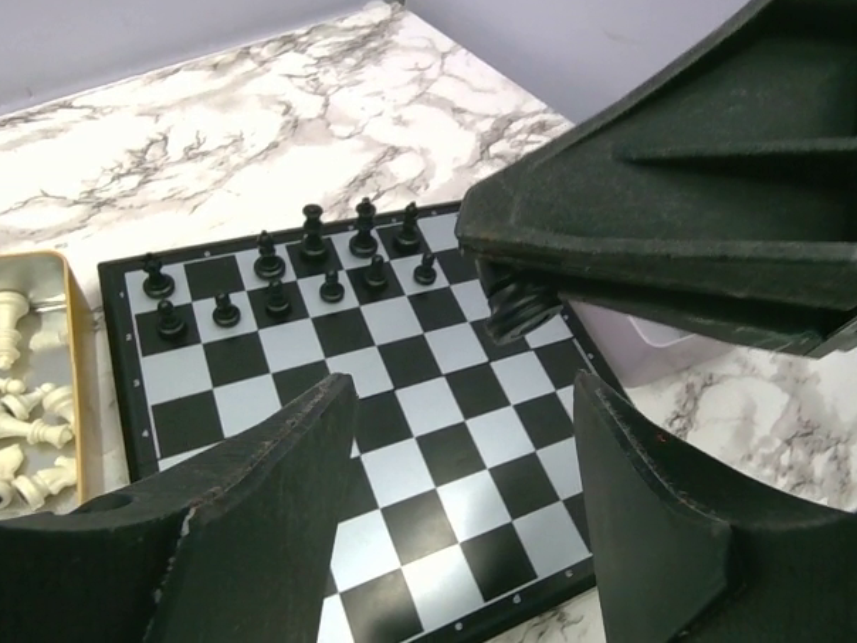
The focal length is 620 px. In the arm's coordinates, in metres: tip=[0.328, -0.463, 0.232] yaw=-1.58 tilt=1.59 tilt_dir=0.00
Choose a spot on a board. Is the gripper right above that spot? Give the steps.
Board: at (463, 547)
Going straight down, the gripper lands at: (388, 610)
Offset right in the image ~ 0.035 m
Offset up in the image ~ 0.032 m
Image right, in the arm's axes = (cos(yaw), sin(yaw)) = (cos(-1.58), sin(-1.58)) = (-0.009, -1.000)
Image up, in the arm's axes = (-sin(yaw), cos(yaw)) = (1.000, -0.009)
Move = offset right * image right + offset up * image up = 0.035 * (-0.009, -1.000) + 0.032 * (1.000, -0.009) = (0.032, -0.035) m
New position = tip + move = (0.328, -0.463) + (0.032, -0.035) = (0.360, -0.498) m
Distance to move = sqrt(0.032**2 + (-0.035)**2) = 0.047 m
Lined up (within 0.02 m)? 0.047 >= 0.02, so no
